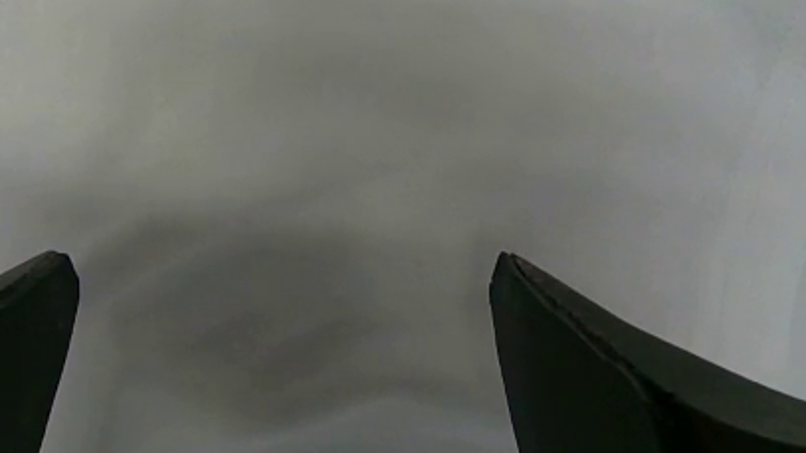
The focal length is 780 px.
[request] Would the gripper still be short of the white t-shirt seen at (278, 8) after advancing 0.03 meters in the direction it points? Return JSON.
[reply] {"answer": true}
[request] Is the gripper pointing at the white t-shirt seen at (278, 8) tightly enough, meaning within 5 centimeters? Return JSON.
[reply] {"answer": true}
